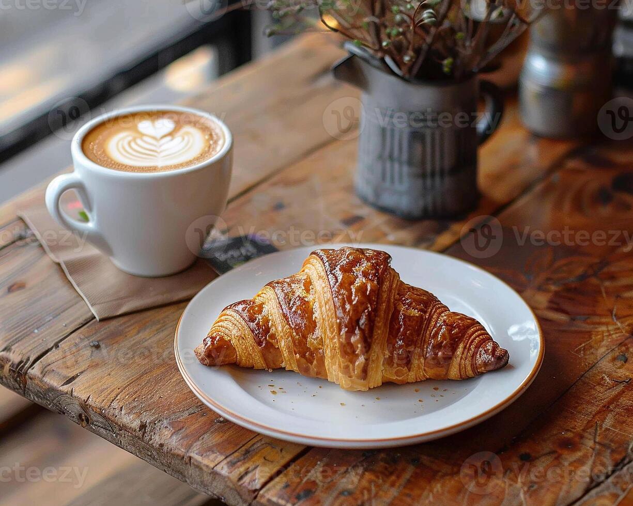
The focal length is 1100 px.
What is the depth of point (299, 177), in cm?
83.5
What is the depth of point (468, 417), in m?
0.58
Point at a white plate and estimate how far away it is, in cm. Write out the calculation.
Location: (374, 406)
Opposite edges: (182, 373), (542, 353)
Size in pixels = sqrt((542 - 182)^2 + (373 - 353)^2) = 361 px
Physical size ≈ 20.1 cm
Depth = focal length * physical size / size in pixels = 1100 * 20.1 / 361 = 61.2 cm
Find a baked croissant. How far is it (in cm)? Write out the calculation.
Location: (352, 326)
Opposite edges: (218, 318), (506, 351)
Size in pixels = sqrt((506 - 218)^2 + (351 - 318)^2) = 290 px
Physical size ≈ 16.2 cm
Depth = focal length * physical size / size in pixels = 1100 * 16.2 / 290 = 61.4 cm
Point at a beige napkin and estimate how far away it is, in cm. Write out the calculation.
Location: (105, 274)
Opposite edges: (17, 215), (186, 298)
Size in pixels = sqrt((186 - 17)^2 + (298 - 215)^2) = 188 px
Physical size ≈ 12.3 cm
Depth = focal length * physical size / size in pixels = 1100 * 12.3 / 188 = 72.0 cm
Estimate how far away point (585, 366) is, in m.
0.65
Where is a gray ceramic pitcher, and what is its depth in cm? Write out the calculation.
Location: (419, 138)
Opposite edges: (348, 46), (459, 213)
Size in pixels = sqrt((459 - 348)^2 + (213 - 46)^2) = 201 px
Physical size ≈ 14.0 cm
Depth = focal length * physical size / size in pixels = 1100 * 14.0 / 201 = 76.6 cm
